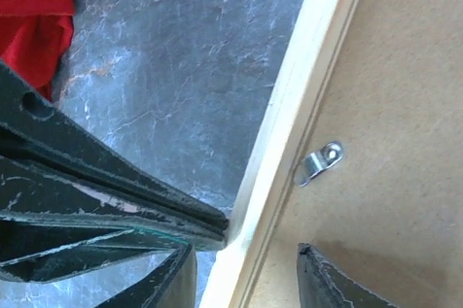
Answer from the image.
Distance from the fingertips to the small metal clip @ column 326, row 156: 4.5 cm.
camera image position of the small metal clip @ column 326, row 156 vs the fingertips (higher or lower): Higher.
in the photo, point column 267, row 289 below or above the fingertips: Below.
